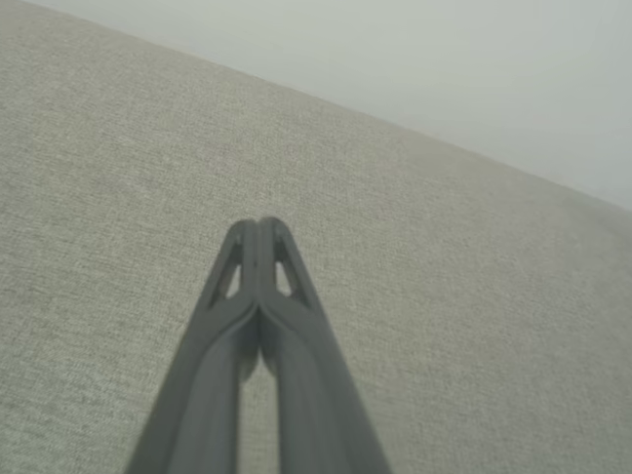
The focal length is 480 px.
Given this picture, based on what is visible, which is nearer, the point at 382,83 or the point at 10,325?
the point at 10,325

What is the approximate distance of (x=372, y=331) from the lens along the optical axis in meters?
0.26

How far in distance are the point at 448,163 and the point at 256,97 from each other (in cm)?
18.5

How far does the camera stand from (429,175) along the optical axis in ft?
1.34

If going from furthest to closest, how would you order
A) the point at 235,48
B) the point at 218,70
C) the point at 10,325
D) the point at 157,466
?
the point at 235,48 → the point at 218,70 → the point at 10,325 → the point at 157,466

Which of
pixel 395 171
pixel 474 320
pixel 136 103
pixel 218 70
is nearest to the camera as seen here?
pixel 474 320

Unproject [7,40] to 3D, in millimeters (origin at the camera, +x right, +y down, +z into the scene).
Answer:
(-235, -149, 334)

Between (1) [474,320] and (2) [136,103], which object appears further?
(2) [136,103]

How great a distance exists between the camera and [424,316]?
277 mm

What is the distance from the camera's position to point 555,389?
10.90 inches

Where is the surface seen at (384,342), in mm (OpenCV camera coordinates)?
(35, 53, 253)

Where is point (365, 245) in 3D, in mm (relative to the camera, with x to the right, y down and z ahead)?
(30, 4, 301)

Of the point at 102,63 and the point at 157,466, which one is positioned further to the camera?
the point at 102,63

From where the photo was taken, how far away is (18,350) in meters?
0.18

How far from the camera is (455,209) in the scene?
380 millimetres

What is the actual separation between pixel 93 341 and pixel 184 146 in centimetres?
15.3

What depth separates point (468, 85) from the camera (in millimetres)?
651

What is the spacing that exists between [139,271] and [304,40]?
0.47 metres

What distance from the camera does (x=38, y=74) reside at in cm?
31.1

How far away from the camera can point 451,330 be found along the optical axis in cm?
27.8

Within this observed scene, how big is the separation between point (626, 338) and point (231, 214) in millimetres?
275

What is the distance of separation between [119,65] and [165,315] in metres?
0.25

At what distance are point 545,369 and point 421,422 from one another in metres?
0.10
